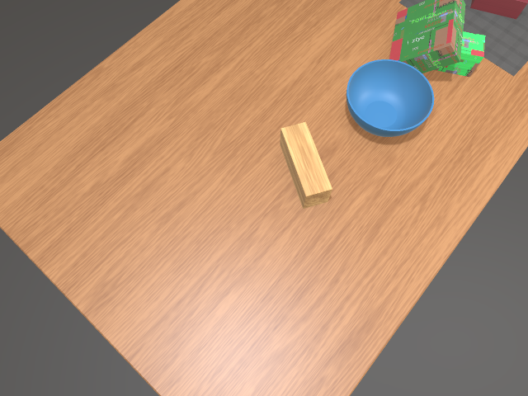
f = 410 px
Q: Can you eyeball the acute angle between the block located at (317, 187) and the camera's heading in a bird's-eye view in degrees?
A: 16
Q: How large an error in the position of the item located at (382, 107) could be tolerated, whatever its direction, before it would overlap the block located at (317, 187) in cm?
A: 8
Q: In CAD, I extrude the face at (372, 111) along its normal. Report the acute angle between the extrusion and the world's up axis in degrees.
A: 0
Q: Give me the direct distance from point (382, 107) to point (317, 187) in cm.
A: 23
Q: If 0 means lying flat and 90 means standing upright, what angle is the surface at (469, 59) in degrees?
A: 90
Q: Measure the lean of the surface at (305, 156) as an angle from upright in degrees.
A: 90
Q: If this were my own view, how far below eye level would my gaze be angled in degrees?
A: 68
